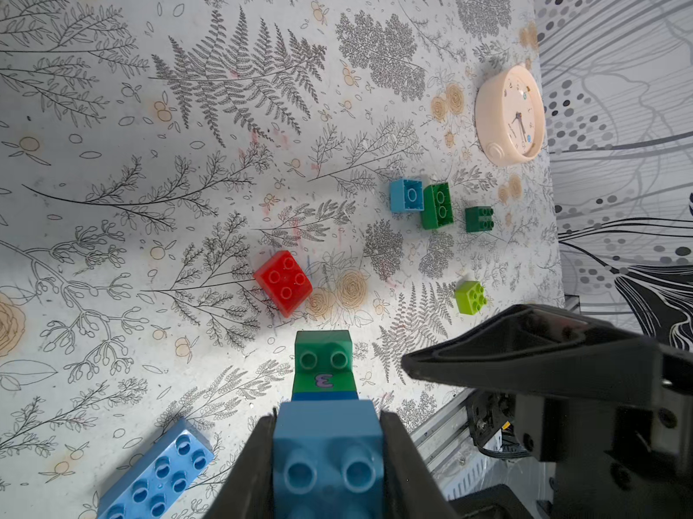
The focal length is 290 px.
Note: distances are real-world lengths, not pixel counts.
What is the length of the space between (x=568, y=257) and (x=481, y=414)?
0.42m

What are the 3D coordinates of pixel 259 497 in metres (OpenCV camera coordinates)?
(-0.020, 0.050, 0.064)

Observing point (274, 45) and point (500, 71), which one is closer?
point (274, 45)

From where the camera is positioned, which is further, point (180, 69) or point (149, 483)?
point (180, 69)

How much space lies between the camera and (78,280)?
174 millimetres

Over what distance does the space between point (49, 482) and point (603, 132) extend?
844 millimetres

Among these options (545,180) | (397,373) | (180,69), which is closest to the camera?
(180,69)

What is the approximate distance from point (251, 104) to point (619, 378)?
27.1 centimetres

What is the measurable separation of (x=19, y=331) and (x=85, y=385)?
4.8 centimetres

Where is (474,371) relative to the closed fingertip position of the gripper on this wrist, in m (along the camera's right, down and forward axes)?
(0.056, -0.010, 0.023)

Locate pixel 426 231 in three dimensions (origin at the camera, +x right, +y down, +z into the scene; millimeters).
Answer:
(98, -33, 372)

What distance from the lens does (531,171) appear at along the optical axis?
1.755 ft

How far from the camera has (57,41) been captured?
0.17 metres

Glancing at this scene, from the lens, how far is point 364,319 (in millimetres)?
312

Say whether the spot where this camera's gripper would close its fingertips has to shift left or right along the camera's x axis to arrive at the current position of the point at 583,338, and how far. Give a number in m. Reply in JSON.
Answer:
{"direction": "right", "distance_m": 0.098}

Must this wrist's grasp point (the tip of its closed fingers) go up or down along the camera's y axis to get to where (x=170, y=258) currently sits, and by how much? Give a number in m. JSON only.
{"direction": "up", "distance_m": 0.051}

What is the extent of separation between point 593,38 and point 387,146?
0.52 metres

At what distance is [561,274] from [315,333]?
2.019ft

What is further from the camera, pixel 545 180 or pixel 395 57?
pixel 545 180

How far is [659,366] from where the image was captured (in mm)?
102

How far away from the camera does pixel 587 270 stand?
634 millimetres

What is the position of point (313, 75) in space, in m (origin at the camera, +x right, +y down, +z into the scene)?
(-0.032, -0.164, 0.277)

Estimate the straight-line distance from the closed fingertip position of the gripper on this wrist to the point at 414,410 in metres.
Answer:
0.30

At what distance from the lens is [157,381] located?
0.20 metres

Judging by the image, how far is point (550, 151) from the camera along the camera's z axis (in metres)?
0.64

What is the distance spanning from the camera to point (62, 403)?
16.8 cm

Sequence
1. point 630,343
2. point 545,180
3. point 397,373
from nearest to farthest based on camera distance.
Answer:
point 630,343 → point 397,373 → point 545,180
